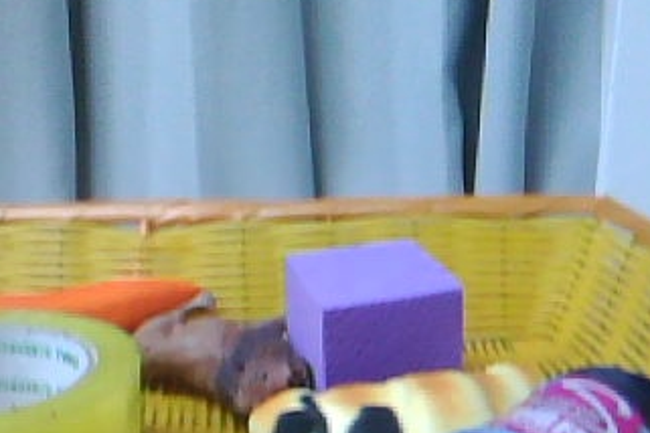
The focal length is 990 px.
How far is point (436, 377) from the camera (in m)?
0.35
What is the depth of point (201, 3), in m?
0.63
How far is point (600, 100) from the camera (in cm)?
65.3
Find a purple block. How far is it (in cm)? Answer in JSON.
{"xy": [373, 308], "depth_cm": 38.3}
